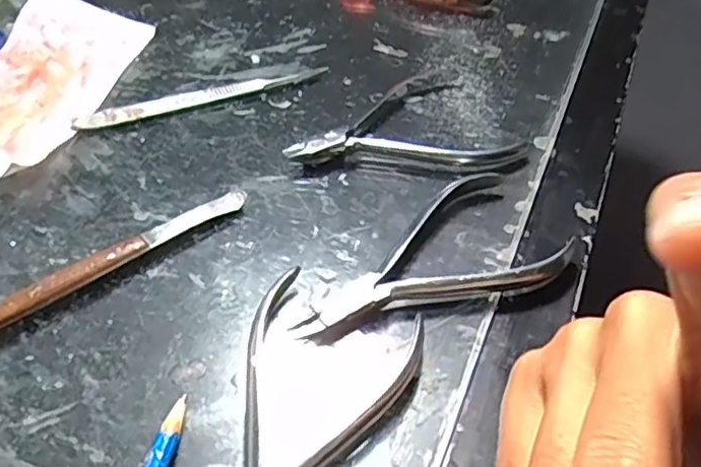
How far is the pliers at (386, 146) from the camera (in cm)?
34.1
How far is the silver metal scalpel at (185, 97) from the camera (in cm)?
34.4
